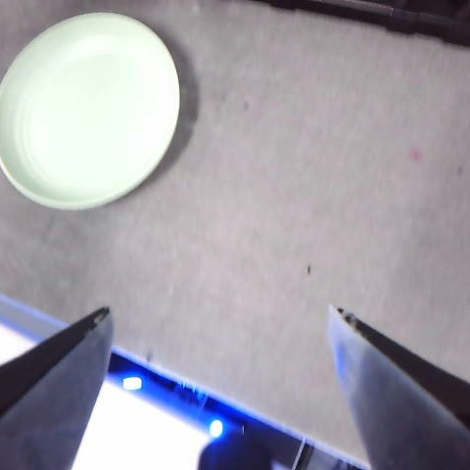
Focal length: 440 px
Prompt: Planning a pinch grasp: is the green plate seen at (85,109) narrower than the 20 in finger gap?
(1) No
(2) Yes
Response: (2) Yes

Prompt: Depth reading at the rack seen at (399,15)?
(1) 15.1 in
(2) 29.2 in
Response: (1) 15.1 in

